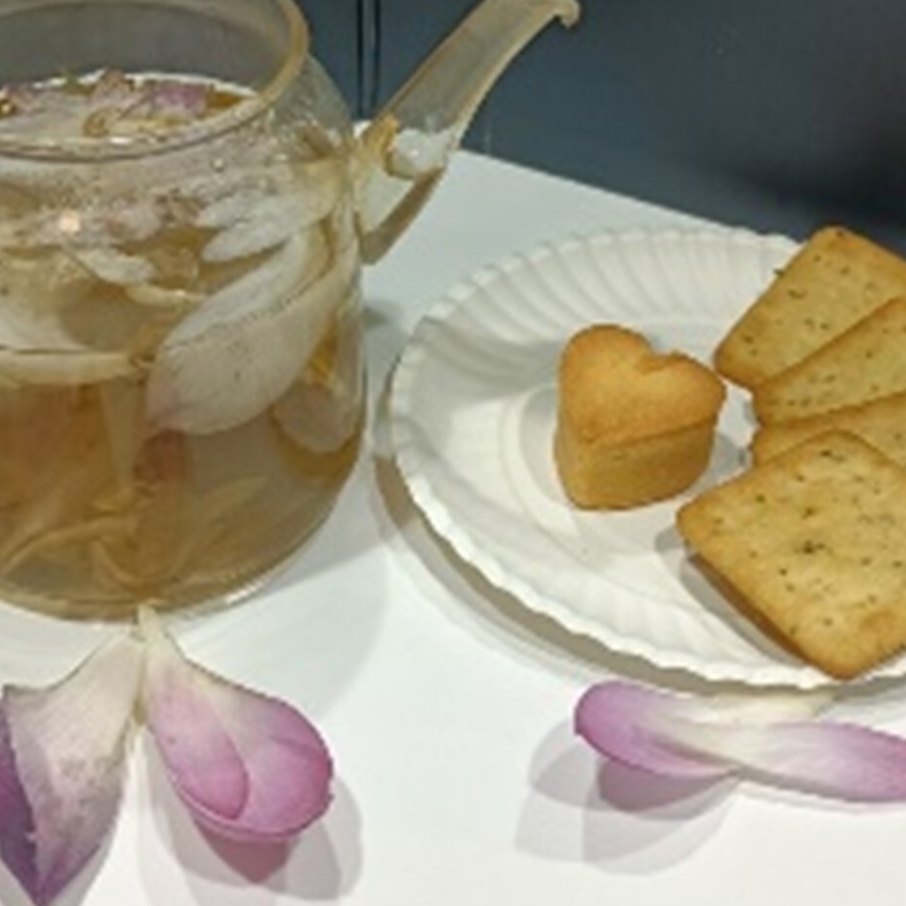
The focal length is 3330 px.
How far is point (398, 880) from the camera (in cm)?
71.6
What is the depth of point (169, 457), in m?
0.73
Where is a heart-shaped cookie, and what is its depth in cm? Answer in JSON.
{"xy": [631, 420], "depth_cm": 77.9}
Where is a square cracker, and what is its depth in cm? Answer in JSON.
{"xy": [846, 552], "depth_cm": 75.1}
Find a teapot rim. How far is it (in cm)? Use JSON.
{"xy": [108, 145], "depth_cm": 70.3}
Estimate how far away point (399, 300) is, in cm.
87.3
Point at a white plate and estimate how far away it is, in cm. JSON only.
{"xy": [512, 463], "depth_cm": 80.5}
